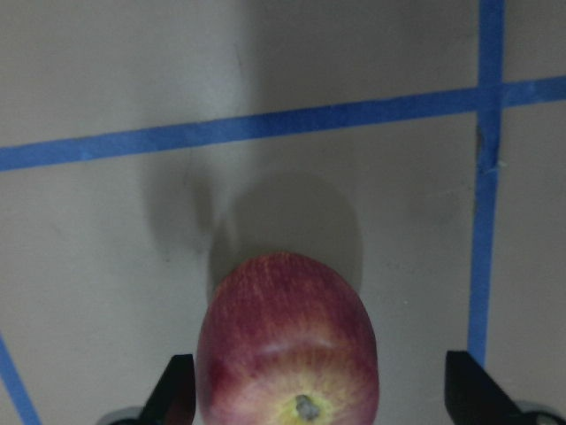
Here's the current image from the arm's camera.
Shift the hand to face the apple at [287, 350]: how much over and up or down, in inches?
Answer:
left: 0.5 in, up: 0.4 in
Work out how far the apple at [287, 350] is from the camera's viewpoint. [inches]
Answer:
5.7 in
